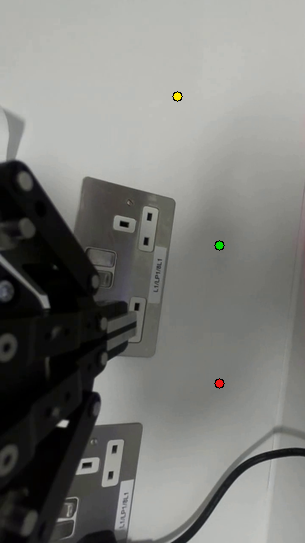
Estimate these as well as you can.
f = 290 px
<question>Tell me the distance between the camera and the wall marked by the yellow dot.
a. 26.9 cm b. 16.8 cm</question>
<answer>a</answer>
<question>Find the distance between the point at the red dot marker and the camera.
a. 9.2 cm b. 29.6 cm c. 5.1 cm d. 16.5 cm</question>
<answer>b</answer>
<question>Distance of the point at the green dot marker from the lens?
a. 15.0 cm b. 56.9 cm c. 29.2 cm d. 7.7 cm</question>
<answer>c</answer>
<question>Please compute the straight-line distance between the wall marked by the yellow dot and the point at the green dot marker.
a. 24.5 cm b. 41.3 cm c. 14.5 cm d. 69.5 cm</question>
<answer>c</answer>
